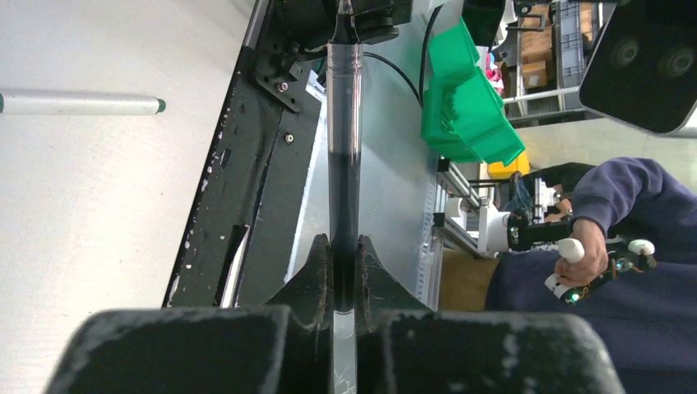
- distance from camera to the point at [103, 58]? Answer in millimeters. Number only.
= 242
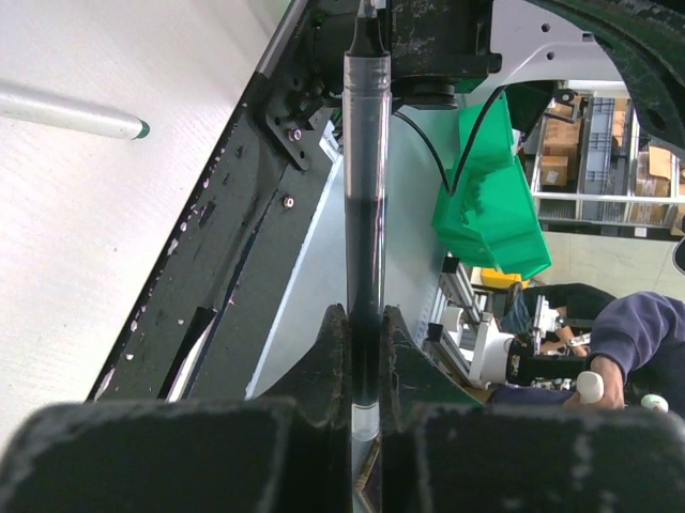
- distance from camera to the point at [66, 270]? Answer in millimeters. Number only.
= 239
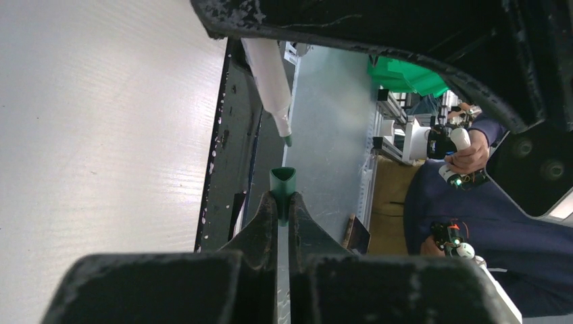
- distance from camera to the point at [281, 218]? Answer in millimeters. Number only.
= 106
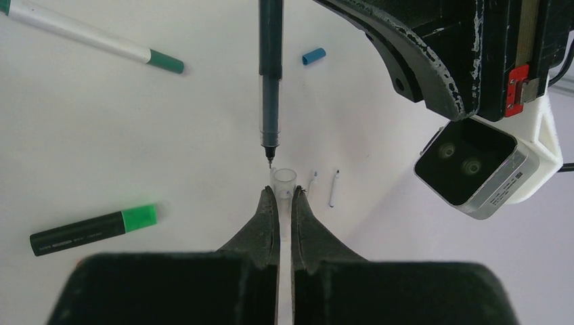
- distance from camera to the point at [342, 230]? Answer in millimeters. Number only.
= 662
